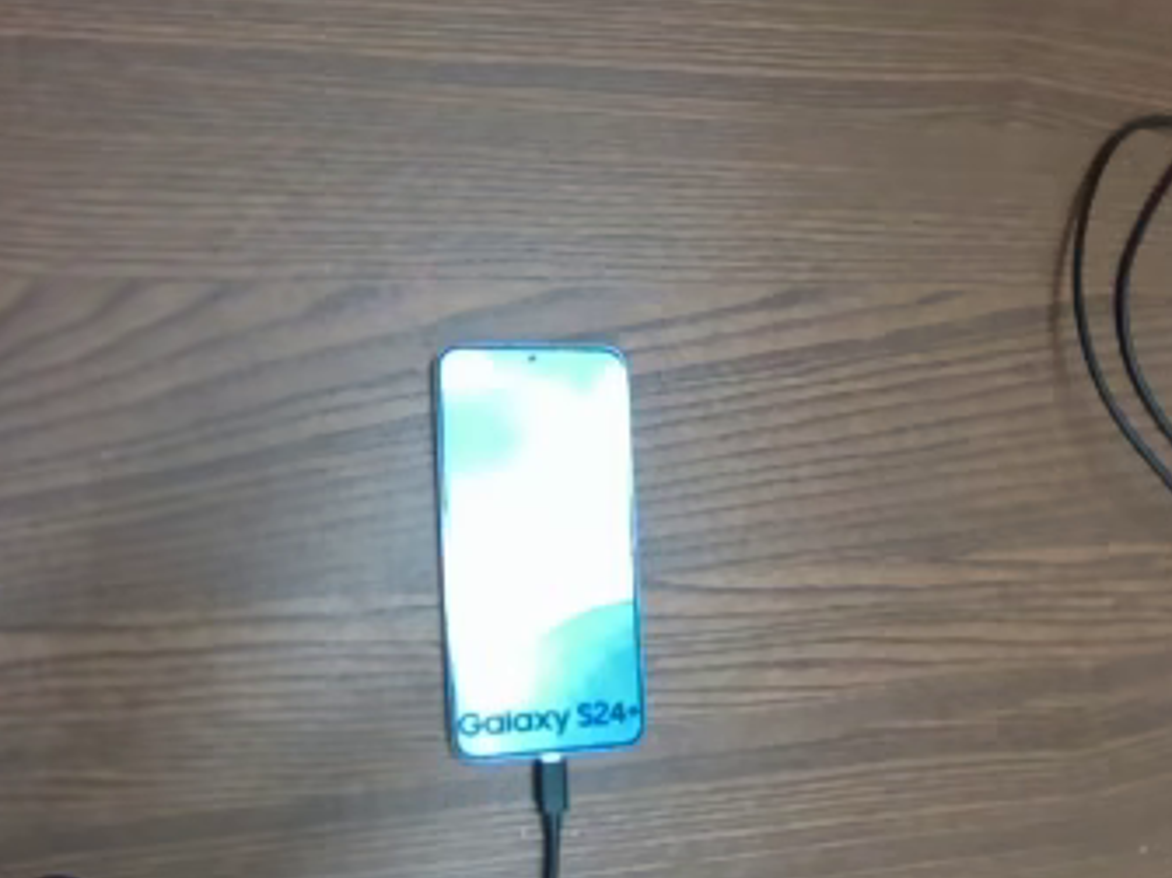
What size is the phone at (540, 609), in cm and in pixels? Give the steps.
True span ≈ 15.8 cm
Endpoints: (528, 348), (548, 753)
Apparent span = √((548 - 528)² + (753 - 348)²) = 405 px
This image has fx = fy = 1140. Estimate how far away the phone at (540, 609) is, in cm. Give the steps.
Distance = focal length · true span / apparent span = 1140 · 15.8 / 405 = 44.5 cm
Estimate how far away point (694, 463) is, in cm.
47.4
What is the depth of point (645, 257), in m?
0.474
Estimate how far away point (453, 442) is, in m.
0.437
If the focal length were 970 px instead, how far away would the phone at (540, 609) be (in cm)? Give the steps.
Distance = focal length · true span / apparent span = 970 · 15.8 / 405 = 37.8 cm
